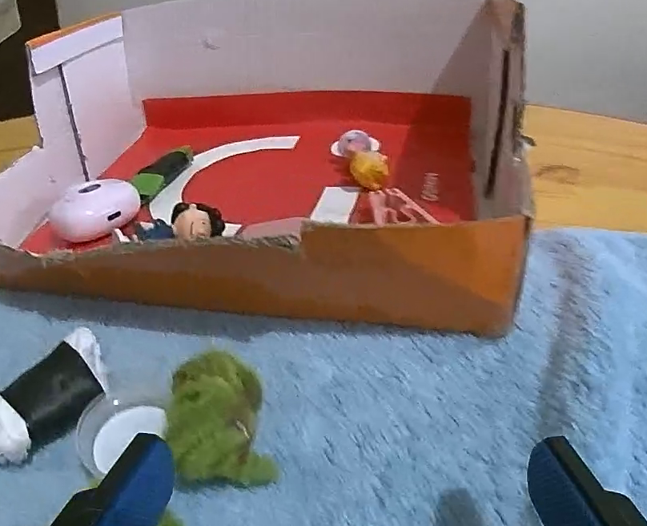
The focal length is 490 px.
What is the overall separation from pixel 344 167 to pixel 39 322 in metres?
0.197

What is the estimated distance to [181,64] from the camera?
352 millimetres

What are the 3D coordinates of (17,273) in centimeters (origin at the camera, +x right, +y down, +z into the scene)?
(-15.2, 0.2, 21.2)

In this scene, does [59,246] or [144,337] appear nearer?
[144,337]

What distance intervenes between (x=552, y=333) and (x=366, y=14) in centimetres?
24.2

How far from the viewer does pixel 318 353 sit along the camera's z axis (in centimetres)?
18.4

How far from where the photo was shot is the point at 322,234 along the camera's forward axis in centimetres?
15.1

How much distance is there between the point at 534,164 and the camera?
0.314 meters

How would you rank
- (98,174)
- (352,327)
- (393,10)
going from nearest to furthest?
(352,327) → (393,10) → (98,174)

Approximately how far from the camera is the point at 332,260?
162 millimetres

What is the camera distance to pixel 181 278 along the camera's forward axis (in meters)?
0.184

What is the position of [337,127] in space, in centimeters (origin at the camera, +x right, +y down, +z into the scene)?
(1.0, -9.9, 35.0)

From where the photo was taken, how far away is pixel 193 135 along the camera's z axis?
365 mm

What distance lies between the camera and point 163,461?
0.339ft

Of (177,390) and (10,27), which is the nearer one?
(177,390)

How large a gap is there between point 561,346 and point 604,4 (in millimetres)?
1236

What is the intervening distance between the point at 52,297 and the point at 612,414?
249 mm

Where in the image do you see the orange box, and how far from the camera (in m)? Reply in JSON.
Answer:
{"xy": [351, 293], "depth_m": 0.177}
